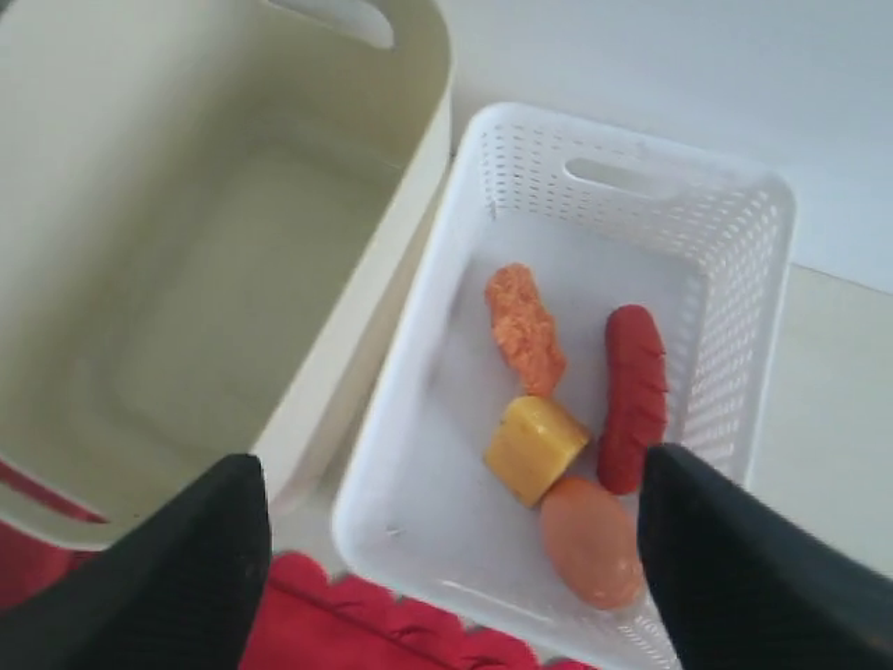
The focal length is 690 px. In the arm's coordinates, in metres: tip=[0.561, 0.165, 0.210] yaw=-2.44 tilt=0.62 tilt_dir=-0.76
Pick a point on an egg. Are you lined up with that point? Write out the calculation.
Egg: at (593, 542)
Where the gripper would land, going straight down: (471, 494)
Gap right in the picture ≈ 0.055 m
Gap up in the picture ≈ -0.019 m
Picture right, in the arm's axes = (cos(yaw), sin(yaw)) = (cos(-2.44), sin(-2.44)) = (-0.764, -0.645)
Picture up, in the arm's axes = (-sin(yaw), cos(yaw)) = (0.645, -0.764)
Move = gap right × picture right + gap up × picture up = 0.055 × (-0.764, -0.645) + (-0.019) × (0.645, -0.764) = (-0.054, -0.021) m
Goal = tip + move = (0.561, 0.165) + (-0.054, -0.021) = (0.507, 0.144) m
Distance to move = √((-0.054)² + (-0.021)²) = 0.058 m
Lined up (within 0.02 m)? 0.058 ≥ 0.02, so no
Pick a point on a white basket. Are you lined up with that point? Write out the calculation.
White basket: at (449, 468)
Where the gripper would land, going straight down: (471, 494)
Gap right in the picture ≈ -0.011 m
Gap up in the picture ≈ 0.013 m
Picture right, in the arm's axes = (cos(yaw), sin(yaw)) = (cos(-2.44), sin(-2.44)) = (-0.764, -0.645)
Picture up, in the arm's axes = (-sin(yaw), cos(yaw)) = (0.645, -0.764)
Move = gap right × picture right + gap up × picture up = -0.011 × (-0.764, -0.645) + 0.013 × (0.645, -0.764) = (0.017, -0.003) m
Goal = tip + move = (0.561, 0.165) + (0.017, -0.003) = (0.578, 0.162) m
Distance to move = √(0.017² + (-0.003)²) = 0.017 m
Lined up (within 0.02 m)? 0.017 < 0.02, so yes
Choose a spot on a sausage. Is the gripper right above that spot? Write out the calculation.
Sausage: at (635, 392)
Where the gripper would land, going straight down: (471, 494)
Gap right in the picture ≈ 0.080 m
Gap up in the picture ≈ 0.050 m
Picture right, in the arm's axes = (cos(yaw), sin(yaw)) = (cos(-2.44), sin(-2.44)) = (-0.764, -0.645)
Picture up, in the arm's axes = (-sin(yaw), cos(yaw)) = (0.645, -0.764)
Move = gap right × picture right + gap up × picture up = 0.080 × (-0.764, -0.645) + 0.050 × (0.645, -0.764) = (-0.029, -0.090) m
Goal = tip + move = (0.561, 0.165) + (-0.029, -0.090) = (0.532, 0.075) m
Distance to move = √((-0.029)² + (-0.090)²) = 0.095 m
Lined up (within 0.02 m)? 0.095 ≥ 0.02, so no
